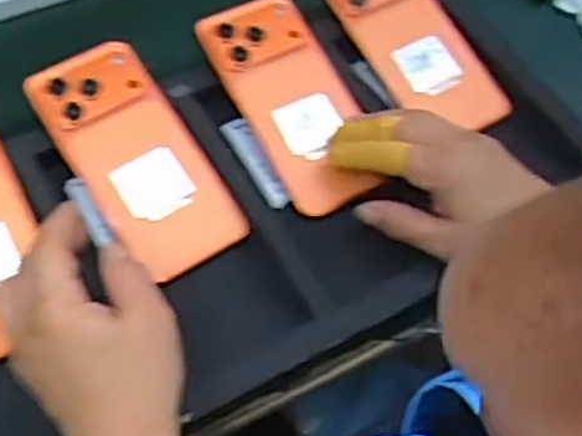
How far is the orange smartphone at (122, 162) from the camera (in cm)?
54.5
